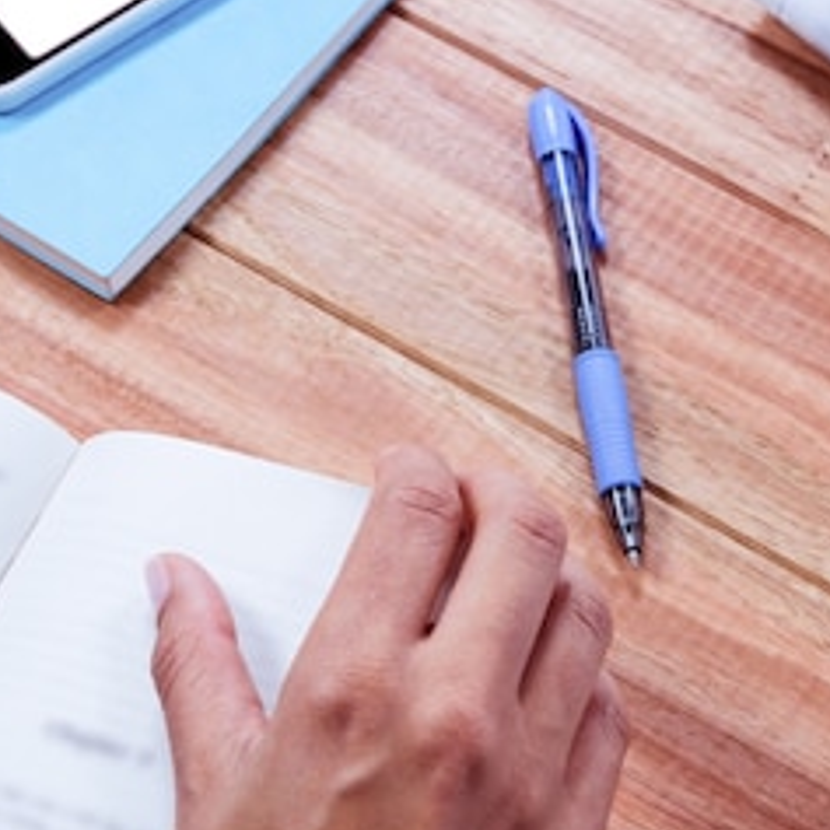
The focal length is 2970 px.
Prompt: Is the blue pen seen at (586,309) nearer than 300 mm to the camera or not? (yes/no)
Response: No

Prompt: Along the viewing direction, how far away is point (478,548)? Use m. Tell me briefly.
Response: The camera is separated from point (478,548) by 0.627 m.

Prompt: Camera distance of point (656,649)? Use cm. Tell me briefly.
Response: The z-distance from the camera to point (656,649) is 69.0 cm.

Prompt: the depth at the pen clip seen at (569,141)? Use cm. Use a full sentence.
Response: From the lens, the pen clip seen at (569,141) is about 73.4 cm away.

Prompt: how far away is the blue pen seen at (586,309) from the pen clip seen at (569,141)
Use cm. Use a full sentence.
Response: Measured point to point, the pen clip seen at (569,141) and the blue pen seen at (586,309) are 4.8 cm apart.

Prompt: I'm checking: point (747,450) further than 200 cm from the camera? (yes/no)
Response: No

